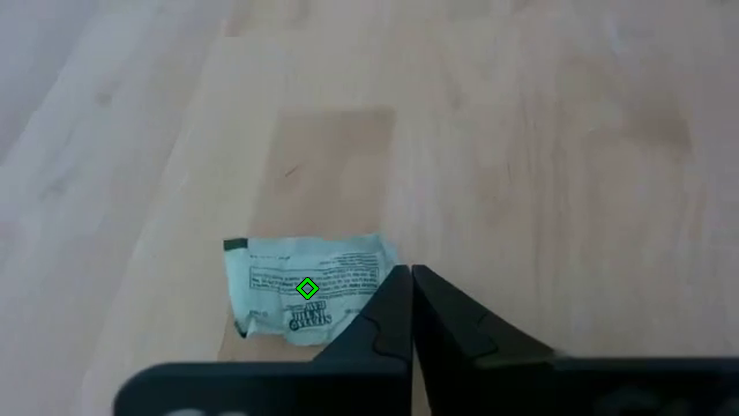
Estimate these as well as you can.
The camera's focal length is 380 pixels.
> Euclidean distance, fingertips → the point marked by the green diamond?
2.9 cm, roughly.
